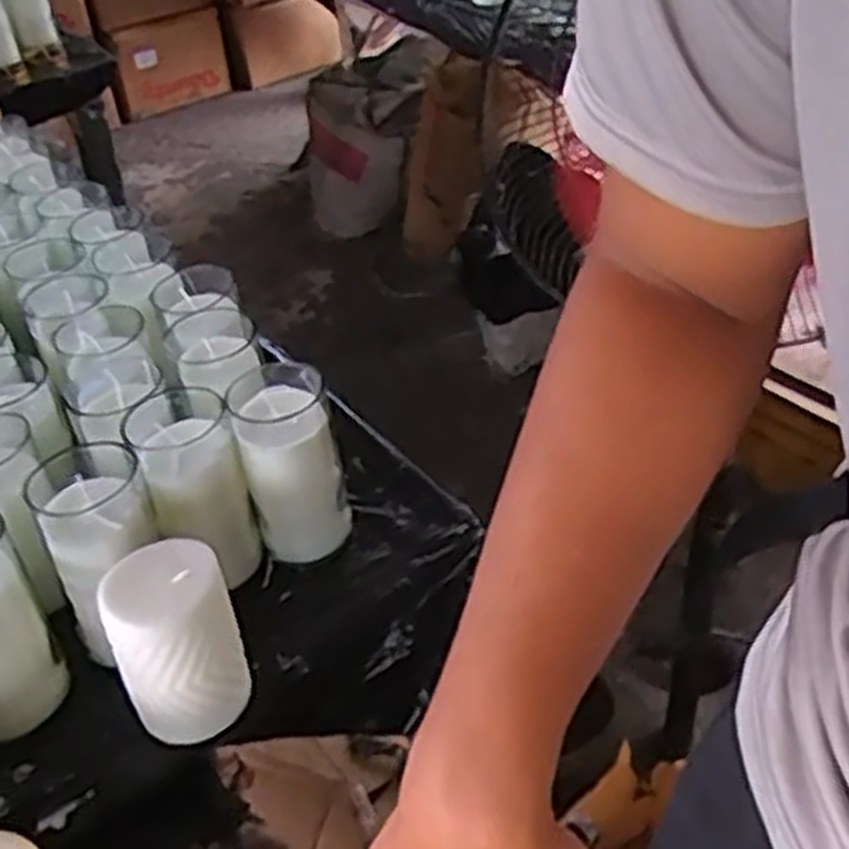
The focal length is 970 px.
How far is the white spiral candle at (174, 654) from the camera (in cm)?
57.8
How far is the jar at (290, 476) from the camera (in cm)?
68.1
